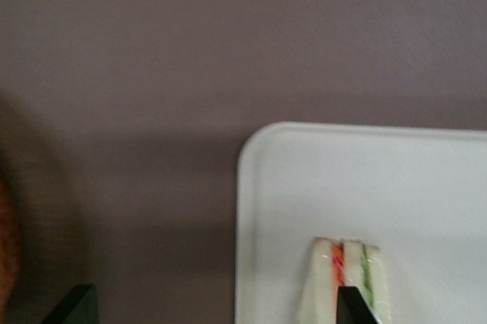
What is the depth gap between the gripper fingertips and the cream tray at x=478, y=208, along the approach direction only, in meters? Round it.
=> 0.11 meters
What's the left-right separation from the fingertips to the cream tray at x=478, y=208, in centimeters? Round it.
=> right by 17 centimeters
